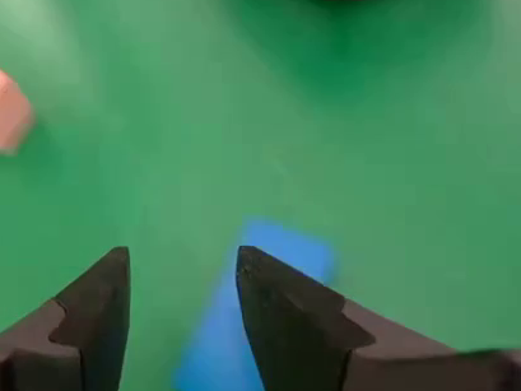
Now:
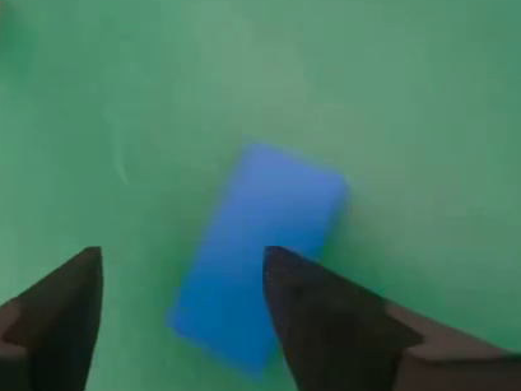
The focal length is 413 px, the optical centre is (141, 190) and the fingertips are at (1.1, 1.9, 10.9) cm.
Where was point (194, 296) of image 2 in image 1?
[195, 359]
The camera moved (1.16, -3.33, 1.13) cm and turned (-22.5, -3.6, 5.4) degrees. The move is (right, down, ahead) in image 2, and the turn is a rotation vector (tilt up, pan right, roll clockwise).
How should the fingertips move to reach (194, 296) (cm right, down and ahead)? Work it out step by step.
Same point in image 1: (195, 359)
Lens distortion: small
Corrected for the turn = (195, 359) rotated by (22.5, 3.6, -5.4) degrees = (224, 183)
Disparity in y = 183 − 296 = -113 px
Pixels from centre = 183 − 190 = -7 px
Depth = (focal length × move down − pixels from centre × move ahead) ÷ disparity = (413 × (-3.33) − (-7) × 1.13) ÷ (-113) = (-1375.29 − (-7.91)) ÷ (-113) = -1367.38 ÷ (-113) = 12.1 cm
Right of the camera = (x − centre x) × depth ÷ focal length = (194 − 141) × 12.1 ÷ 413 = 1.6 cm
Down from the camera = (y − centre y) × depth ÷ focal length = (296 − 190) × 12.1 ÷ 413 = 3.1 cm
Offset = (right, down, depth) − fingertips = (1.6, 3.1, 12.1) − (1.1, 1.9, 10.9) = (0.5, 1.2, 1.2) cm
Between the fingers? maybe
